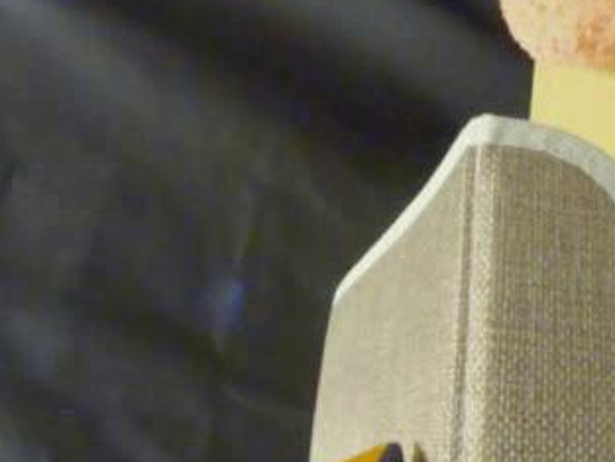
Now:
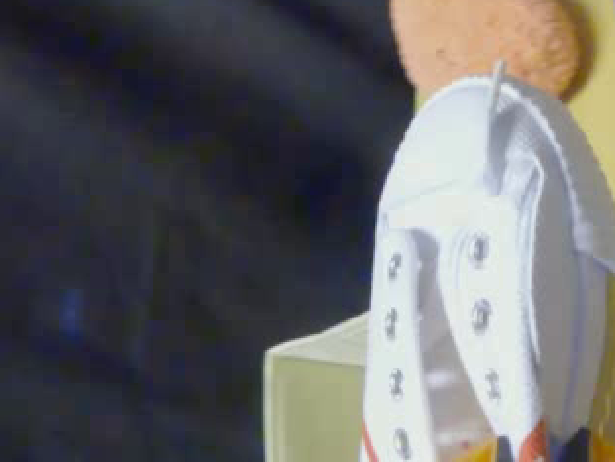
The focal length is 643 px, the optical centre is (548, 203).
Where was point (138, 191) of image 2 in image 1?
[235, 165]
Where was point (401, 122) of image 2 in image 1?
[522, 91]
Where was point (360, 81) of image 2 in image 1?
[489, 54]
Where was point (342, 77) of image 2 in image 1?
[460, 46]
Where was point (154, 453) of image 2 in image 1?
[227, 437]
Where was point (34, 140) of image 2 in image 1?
[126, 113]
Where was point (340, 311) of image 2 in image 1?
hidden
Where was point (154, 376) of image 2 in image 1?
[236, 357]
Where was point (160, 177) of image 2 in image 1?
[260, 152]
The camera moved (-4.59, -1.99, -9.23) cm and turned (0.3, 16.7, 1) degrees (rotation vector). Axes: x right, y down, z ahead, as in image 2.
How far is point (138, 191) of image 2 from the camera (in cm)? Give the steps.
In image 1: (235, 165)
Lens distortion: too large to triangulate
Depth ≈ 56.3 cm
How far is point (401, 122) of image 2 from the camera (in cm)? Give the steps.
In image 1: (522, 91)
Lens distortion: too large to triangulate
Depth ≈ 83.8 cm
